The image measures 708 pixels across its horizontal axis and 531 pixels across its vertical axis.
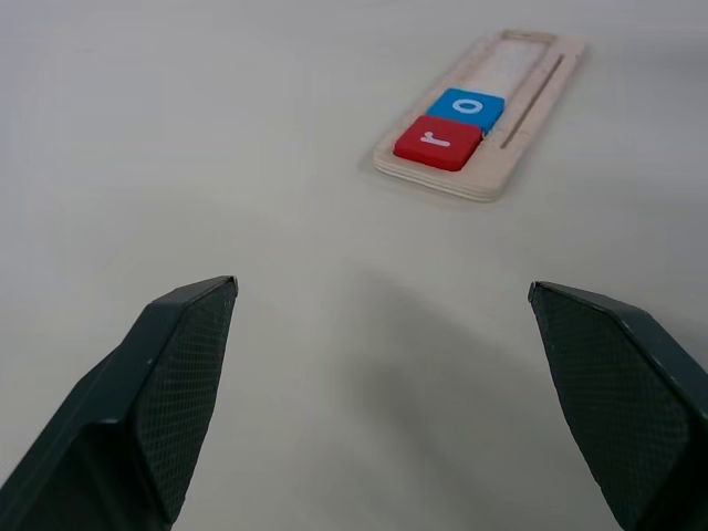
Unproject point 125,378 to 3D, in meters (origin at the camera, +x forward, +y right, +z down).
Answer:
(0.060, -0.032, 0.015)

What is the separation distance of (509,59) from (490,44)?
0.062 feet

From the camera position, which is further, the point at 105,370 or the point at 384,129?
the point at 384,129

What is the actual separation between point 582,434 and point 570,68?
21.7cm

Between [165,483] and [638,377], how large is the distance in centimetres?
7.3

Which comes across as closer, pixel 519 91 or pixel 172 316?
pixel 172 316

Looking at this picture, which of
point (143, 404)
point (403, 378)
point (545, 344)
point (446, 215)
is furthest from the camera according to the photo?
point (446, 215)

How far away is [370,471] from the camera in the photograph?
11.0cm

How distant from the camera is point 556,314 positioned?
0.092m

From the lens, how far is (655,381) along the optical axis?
0.202 feet

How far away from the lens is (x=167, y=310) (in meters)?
0.073

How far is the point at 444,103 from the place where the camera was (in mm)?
213

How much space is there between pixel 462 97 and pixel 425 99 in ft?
0.072

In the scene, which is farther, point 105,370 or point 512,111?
point 512,111

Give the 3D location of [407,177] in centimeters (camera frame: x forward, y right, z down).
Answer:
(19.5, 2.4, -4.1)

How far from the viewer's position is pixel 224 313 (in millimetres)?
94

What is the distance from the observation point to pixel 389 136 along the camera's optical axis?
0.209m

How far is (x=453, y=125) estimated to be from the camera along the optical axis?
19.9 centimetres

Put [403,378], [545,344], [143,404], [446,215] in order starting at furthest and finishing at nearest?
[446,215], [403,378], [545,344], [143,404]

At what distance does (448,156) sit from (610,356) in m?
0.131

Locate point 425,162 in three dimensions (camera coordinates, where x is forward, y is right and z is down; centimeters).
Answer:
(19.2, 3.1, -4.8)

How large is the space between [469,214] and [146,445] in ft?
0.489

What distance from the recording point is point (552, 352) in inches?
3.68
